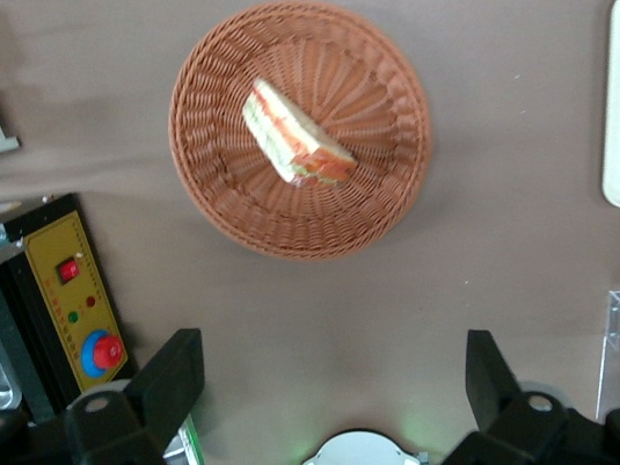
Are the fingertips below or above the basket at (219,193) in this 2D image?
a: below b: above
a

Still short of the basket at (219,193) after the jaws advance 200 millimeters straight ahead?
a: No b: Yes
b

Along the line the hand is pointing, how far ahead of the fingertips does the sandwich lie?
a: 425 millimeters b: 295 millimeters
b

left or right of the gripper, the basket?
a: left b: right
a

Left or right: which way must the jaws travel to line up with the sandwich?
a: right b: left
b

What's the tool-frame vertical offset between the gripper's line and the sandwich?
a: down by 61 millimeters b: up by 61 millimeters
b

